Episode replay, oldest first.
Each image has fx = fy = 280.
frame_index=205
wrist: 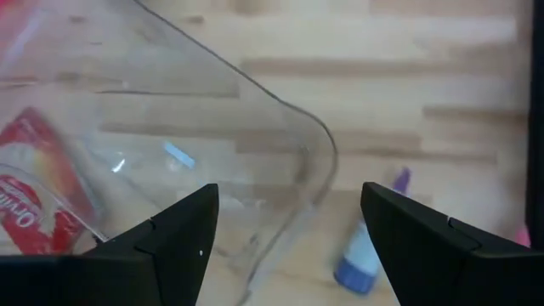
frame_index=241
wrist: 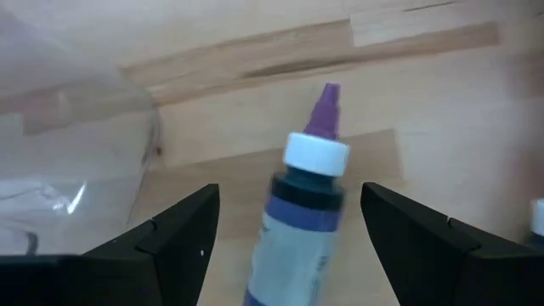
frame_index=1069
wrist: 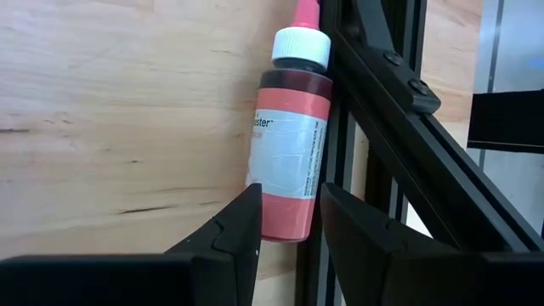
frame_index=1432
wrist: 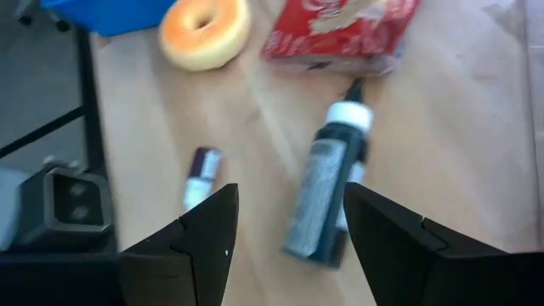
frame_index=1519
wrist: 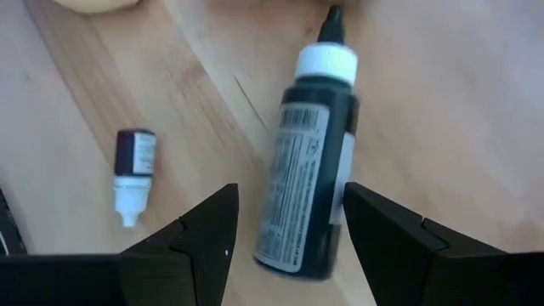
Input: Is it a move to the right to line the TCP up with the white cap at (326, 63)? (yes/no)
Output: yes
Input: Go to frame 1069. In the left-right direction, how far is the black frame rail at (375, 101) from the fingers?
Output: For the black frame rail at (375, 101): 35 mm right.
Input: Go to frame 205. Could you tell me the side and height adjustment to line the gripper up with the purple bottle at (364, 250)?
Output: Move the gripper 80 mm right and 127 mm down.
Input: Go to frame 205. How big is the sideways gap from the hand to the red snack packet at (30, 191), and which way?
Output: Probably 275 mm left.
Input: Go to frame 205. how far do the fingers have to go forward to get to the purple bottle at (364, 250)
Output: It's 123 mm.
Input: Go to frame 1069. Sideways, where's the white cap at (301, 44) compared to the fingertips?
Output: 4 mm right to line up with the white cap at (301, 44).
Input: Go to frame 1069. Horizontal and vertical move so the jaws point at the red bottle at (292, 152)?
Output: About 1 mm left and 12 mm up.
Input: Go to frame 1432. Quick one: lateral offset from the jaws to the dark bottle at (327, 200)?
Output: That's 20 mm right.
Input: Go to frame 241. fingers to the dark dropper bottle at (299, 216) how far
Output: The fingertips are 7 mm from the dark dropper bottle at (299, 216).
